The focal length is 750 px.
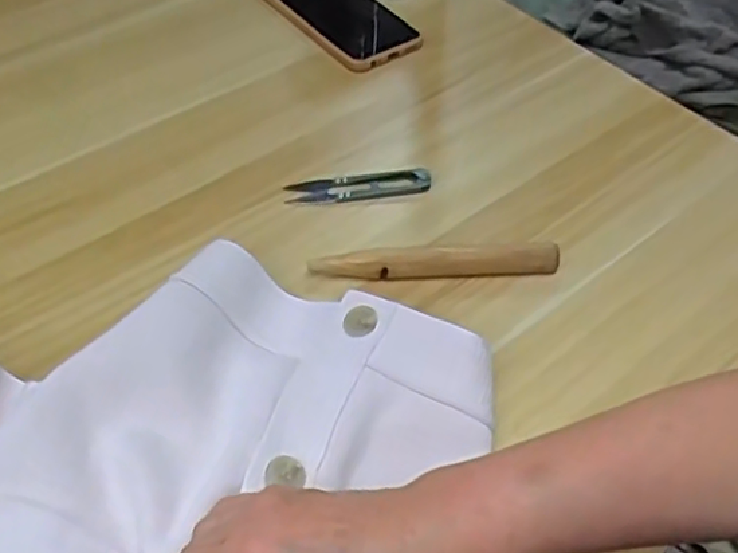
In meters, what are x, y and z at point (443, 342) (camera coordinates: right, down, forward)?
(0.041, 0.037, 0.420)

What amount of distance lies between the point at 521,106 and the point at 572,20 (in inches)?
51.99

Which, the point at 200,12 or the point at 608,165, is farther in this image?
the point at 200,12

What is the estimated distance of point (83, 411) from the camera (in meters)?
0.37

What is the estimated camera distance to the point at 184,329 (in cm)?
41.6

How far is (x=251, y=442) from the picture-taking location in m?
0.39

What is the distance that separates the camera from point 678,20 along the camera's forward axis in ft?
5.73

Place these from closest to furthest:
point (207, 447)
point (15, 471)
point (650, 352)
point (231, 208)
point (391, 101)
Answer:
1. point (15, 471)
2. point (207, 447)
3. point (650, 352)
4. point (231, 208)
5. point (391, 101)

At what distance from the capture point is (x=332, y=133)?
572mm

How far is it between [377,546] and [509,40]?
1.606 ft

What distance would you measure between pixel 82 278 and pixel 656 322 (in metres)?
0.36

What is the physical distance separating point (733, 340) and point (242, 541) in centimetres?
33.6

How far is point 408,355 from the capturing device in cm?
41.7

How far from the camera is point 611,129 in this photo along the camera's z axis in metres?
0.60

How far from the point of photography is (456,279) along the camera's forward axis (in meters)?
0.48

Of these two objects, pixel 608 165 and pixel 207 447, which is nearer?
pixel 207 447

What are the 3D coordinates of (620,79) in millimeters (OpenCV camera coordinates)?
(211, -165, 632)

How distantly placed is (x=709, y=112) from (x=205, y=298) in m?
1.59

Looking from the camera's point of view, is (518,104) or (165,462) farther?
(518,104)

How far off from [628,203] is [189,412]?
1.116ft

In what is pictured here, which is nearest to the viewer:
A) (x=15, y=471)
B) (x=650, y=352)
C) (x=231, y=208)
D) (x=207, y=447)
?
(x=15, y=471)

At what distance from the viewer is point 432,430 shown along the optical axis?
40.0 cm

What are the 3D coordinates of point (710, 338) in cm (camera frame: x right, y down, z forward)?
(21.4, 3.9, 47.1)
